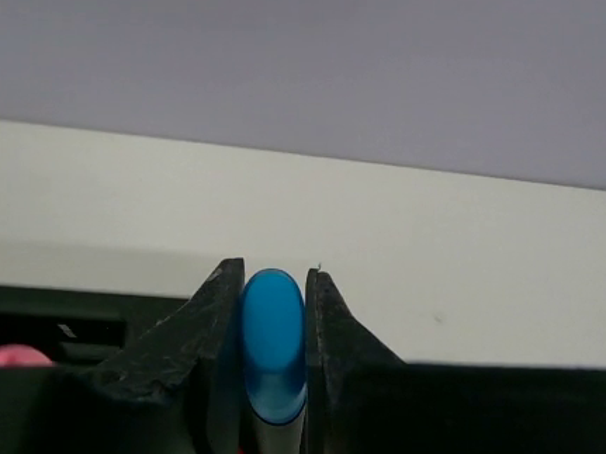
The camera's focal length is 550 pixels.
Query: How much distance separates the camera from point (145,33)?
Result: 0.394 metres
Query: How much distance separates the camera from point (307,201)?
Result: 0.482 metres
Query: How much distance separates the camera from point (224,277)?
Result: 0.124 metres
